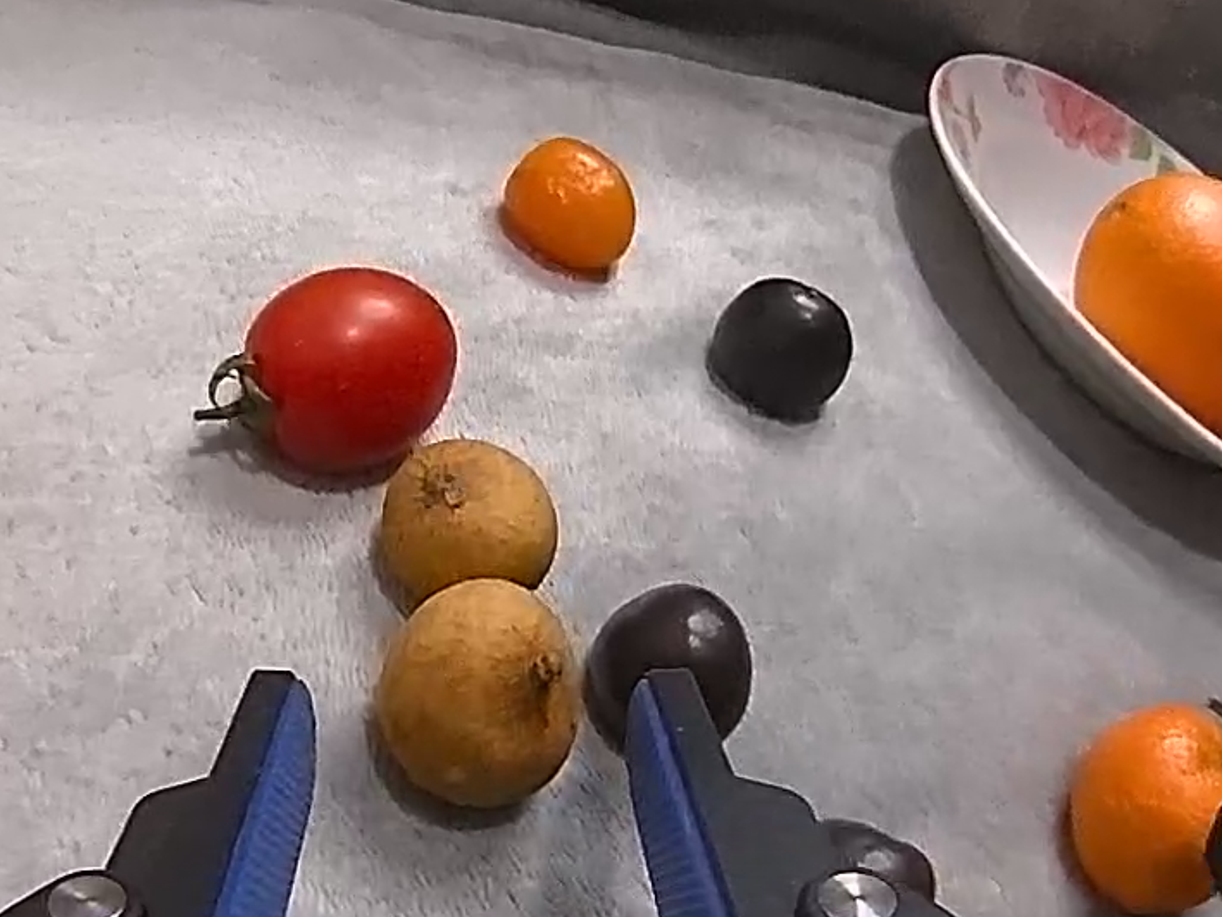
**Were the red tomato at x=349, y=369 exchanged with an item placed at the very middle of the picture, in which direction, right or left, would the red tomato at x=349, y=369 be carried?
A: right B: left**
A

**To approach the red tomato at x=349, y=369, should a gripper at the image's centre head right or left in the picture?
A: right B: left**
B

